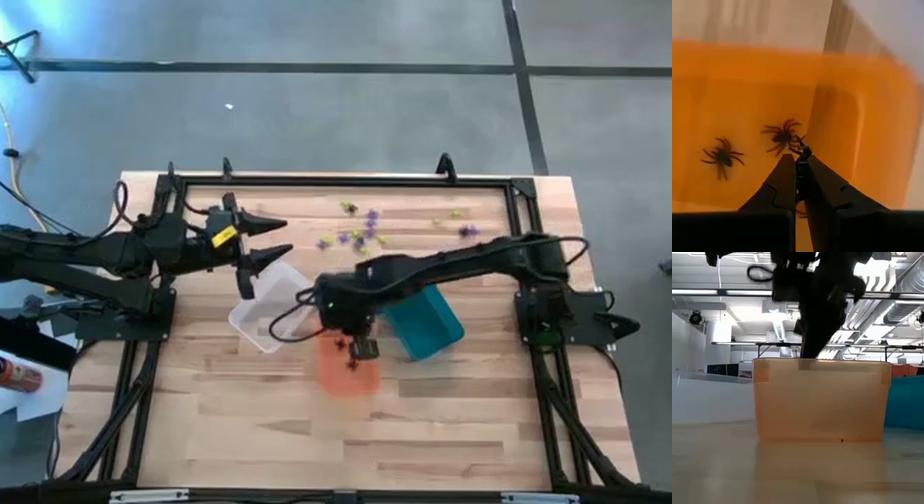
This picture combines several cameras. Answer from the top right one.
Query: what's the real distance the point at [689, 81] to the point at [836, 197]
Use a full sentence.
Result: The real-world distance between the point at [689, 81] and the point at [836, 197] is approximately 0.16 m.
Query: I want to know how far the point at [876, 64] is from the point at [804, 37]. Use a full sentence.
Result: The distance of the point at [876, 64] from the point at [804, 37] is about 0.06 m.
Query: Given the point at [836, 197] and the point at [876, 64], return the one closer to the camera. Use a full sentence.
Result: Comparing the point at [836, 197] with the point at [876, 64], the nearer to the camera is the point at [836, 197].
